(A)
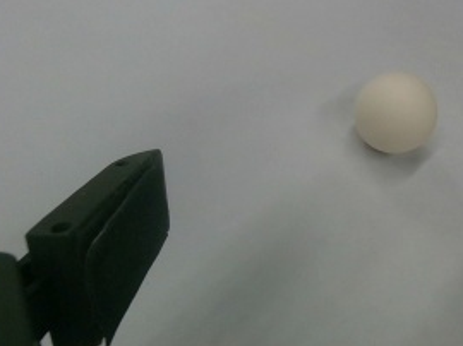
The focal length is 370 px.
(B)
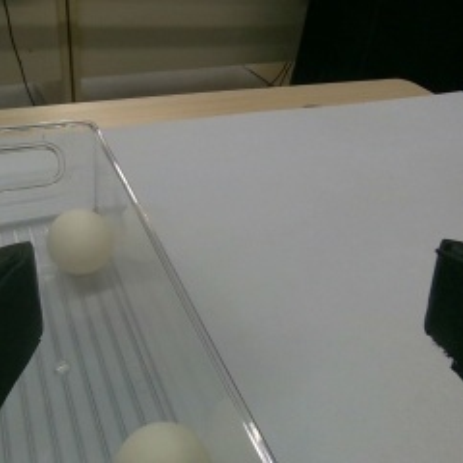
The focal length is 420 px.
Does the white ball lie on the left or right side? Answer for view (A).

right

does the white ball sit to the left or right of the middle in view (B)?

left

